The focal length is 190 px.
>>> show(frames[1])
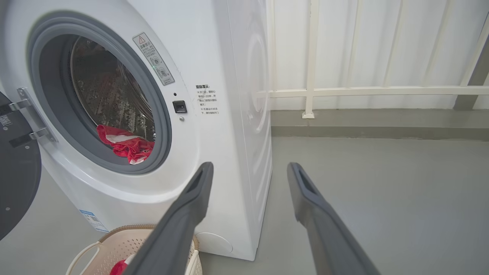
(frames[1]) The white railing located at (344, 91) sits 94.9 cm from the camera.
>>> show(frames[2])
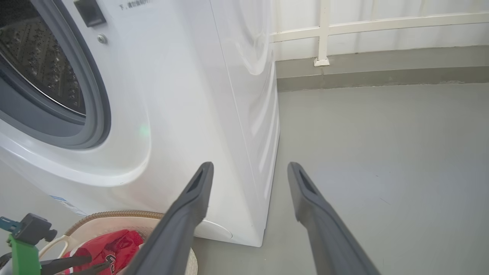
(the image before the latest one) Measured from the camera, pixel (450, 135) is 84.5 cm away.
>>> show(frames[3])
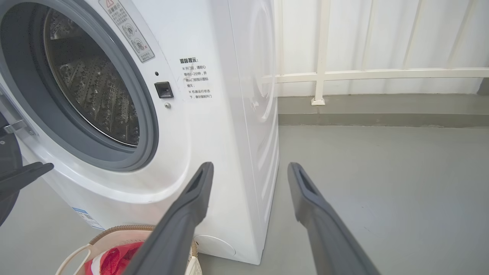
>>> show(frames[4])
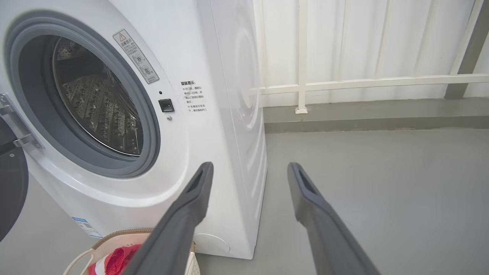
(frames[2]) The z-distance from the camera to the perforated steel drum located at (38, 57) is 39.3 cm.
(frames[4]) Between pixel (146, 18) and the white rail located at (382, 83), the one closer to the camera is pixel (146, 18).
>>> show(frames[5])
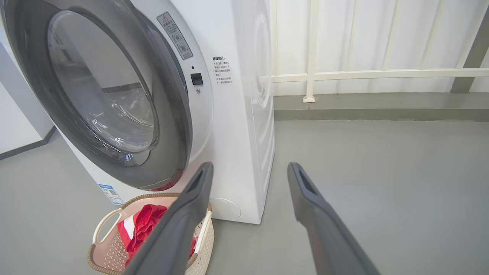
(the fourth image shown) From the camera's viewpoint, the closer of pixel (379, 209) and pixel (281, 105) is pixel (379, 209).
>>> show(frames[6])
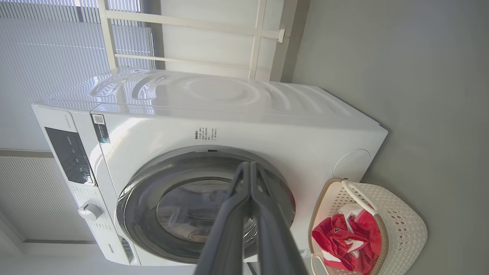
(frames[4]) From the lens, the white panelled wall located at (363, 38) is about 86.5 cm away.
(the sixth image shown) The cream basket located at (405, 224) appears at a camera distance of 34.7 cm.
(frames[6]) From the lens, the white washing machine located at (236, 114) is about 42.8 cm away.
